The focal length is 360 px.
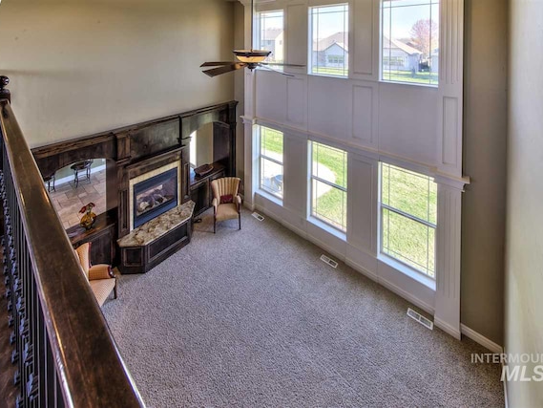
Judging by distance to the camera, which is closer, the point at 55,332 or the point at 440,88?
the point at 55,332

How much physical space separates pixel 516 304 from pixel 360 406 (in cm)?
192

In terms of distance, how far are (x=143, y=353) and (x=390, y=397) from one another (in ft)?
9.88

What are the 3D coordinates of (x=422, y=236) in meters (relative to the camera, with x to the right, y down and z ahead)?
(2.23, 0.48, 5.34)

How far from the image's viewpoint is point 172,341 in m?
4.79

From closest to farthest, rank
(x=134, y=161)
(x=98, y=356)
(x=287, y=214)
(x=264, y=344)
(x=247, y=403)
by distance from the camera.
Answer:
(x=98, y=356) → (x=247, y=403) → (x=264, y=344) → (x=134, y=161) → (x=287, y=214)

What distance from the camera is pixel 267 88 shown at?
25.1ft

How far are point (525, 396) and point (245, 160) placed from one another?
6848mm

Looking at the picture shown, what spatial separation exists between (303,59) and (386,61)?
1857 millimetres

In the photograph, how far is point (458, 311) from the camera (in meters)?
4.76

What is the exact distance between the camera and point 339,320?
17.0 feet

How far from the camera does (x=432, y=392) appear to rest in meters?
4.06

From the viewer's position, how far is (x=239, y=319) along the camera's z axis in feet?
17.0

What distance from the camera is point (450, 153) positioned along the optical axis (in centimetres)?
447

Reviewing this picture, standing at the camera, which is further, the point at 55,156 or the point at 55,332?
the point at 55,156

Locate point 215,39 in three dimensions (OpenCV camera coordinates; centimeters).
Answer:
(-118, -345, 764)

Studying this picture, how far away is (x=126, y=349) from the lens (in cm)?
466

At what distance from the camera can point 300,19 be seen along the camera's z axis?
21.4 ft

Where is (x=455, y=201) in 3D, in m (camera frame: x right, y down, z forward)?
(2.32, -0.04, 4.53)

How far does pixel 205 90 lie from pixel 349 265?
182 inches

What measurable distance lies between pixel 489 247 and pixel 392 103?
2324 millimetres

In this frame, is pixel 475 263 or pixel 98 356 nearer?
pixel 98 356

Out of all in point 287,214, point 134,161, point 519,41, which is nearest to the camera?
point 519,41
